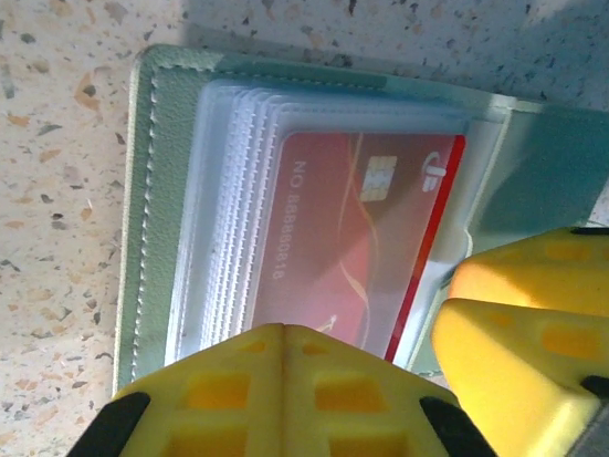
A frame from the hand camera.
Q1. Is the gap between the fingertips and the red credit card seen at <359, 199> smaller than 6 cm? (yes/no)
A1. yes

